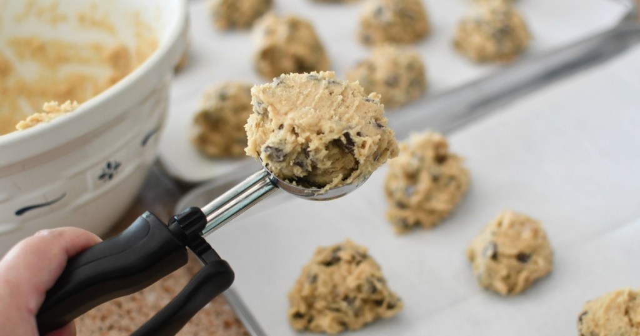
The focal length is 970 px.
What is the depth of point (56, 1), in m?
0.581
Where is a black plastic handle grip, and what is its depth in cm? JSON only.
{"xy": [112, 270], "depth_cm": 36.1}
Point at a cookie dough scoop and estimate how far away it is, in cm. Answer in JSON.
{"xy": [167, 243], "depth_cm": 36.4}
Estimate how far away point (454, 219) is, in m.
0.568
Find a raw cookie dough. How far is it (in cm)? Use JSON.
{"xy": [318, 130], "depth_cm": 40.2}
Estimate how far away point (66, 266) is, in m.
0.371
